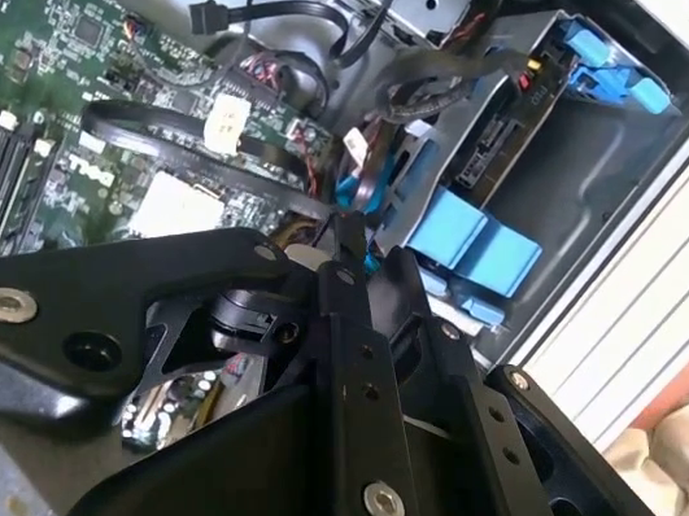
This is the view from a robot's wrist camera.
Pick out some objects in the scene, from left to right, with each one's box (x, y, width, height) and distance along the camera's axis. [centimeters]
1. black cable: [82, 101, 249, 118], 16.4 cm
2. black cable connector: [189, 0, 41, 35], 25.2 cm
3. black cable: [189, 0, 161, 60], 25.2 cm
4. black cable: [239, 135, 69, 44], 19.5 cm
5. black cable: [266, 51, 65, 68], 28.6 cm
6. black cable: [374, 49, 155, 74], 14.5 cm

